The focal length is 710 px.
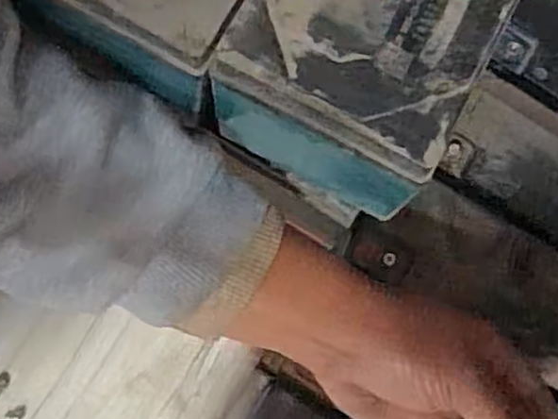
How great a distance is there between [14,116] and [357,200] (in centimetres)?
16.4

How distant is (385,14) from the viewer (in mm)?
276

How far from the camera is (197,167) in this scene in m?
0.310

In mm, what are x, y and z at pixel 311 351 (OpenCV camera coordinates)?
(16, 68, 342)

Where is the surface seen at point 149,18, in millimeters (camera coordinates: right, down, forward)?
(-50, -74, 269)

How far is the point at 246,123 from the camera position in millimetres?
322

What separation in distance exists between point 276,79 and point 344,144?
0.038 meters

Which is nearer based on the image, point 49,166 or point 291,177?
point 49,166

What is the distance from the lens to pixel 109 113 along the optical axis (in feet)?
0.982

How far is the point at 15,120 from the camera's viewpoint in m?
0.281

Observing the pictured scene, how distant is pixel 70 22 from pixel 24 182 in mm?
73

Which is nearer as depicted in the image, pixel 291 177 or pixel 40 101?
pixel 40 101

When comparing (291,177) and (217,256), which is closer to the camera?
(217,256)

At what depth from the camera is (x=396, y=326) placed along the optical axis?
338mm

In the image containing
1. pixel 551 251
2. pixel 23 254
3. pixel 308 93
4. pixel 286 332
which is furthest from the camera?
pixel 551 251

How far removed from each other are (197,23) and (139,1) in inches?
0.92

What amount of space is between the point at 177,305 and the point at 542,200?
0.779 feet

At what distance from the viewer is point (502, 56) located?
445mm

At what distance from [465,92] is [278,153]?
104 millimetres

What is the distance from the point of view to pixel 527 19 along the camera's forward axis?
1.465 feet

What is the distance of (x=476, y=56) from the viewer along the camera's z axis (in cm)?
27.3

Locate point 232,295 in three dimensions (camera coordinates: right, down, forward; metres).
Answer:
(-0.022, 0.040, 0.328)

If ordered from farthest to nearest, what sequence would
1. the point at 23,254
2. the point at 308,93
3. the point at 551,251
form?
the point at 551,251, the point at 23,254, the point at 308,93
